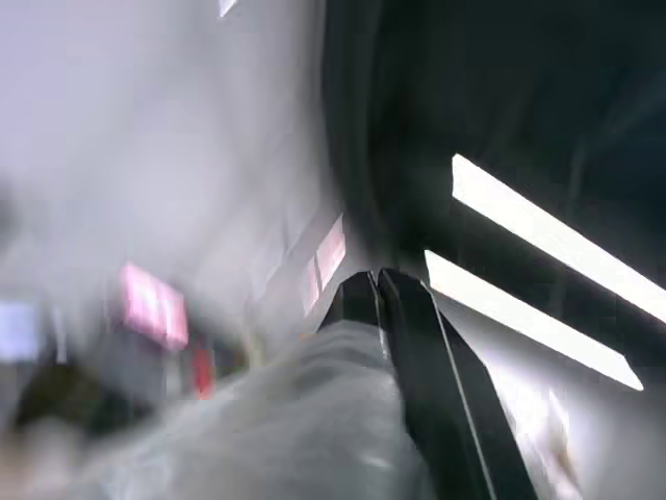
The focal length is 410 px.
Estimate the distance from the camera to the point at x=489, y=388. [centimetres]
=> 6.7 centimetres
The point at x=244, y=482 to the point at x=381, y=288, how far? [centimetres]
=> 4.6 centimetres
How far from the point at x=444, y=323 is the point at x=489, y=388? [centimetres]
=> 1.3 centimetres
How far is the point at x=384, y=339 from where the picture was taken? [centimetres]
=> 7.4 centimetres
Find the distance between the point at x=244, y=482 and the camera. [centimetres]
=> 6.2 centimetres
Work out how far the point at x=384, y=339 is from the point at x=255, y=444. [centimetres]
=> 2.8 centimetres
Need depth of the point at x=444, y=323 from the camera. [centimetres]
=> 7.5 centimetres
Which one is closer up, the point at x=255, y=444 or the point at x=381, y=288?
=> The point at x=255, y=444
